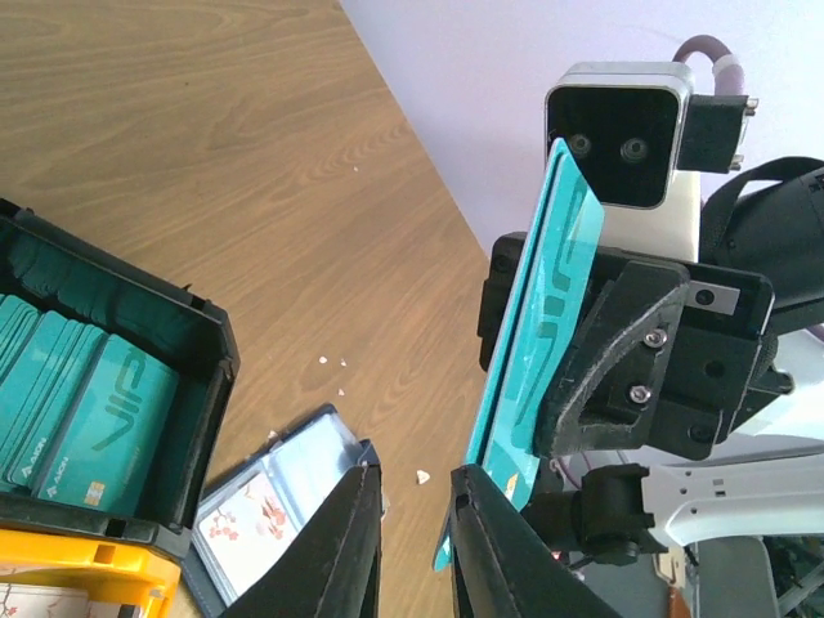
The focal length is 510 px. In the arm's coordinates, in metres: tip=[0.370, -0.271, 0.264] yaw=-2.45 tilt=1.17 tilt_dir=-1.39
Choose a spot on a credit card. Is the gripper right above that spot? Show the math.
Credit card: at (98, 464)
Going straight down, the gripper lands at: (87, 543)
Error right in the image ≈ 0.013 m
Error up in the image ≈ 0.040 m
Image right, in the arm's axes = (cos(yaw), sin(yaw)) = (cos(-2.45), sin(-2.45)) = (-0.770, -0.638)
Image up, in the arm's axes = (-sin(yaw), cos(yaw)) = (0.638, -0.770)
Move = error right · image right + error up · image up = 0.013 · (-0.770, -0.638) + 0.040 · (0.638, -0.770) = (0.016, -0.039) m
Goal = tip + move = (0.370, -0.271) + (0.016, -0.039) = (0.386, -0.310) m
Distance to move = √(0.016² + (-0.039)²) = 0.042 m
Lined up (within 0.02 m)? 0.042 ≥ 0.02, so no
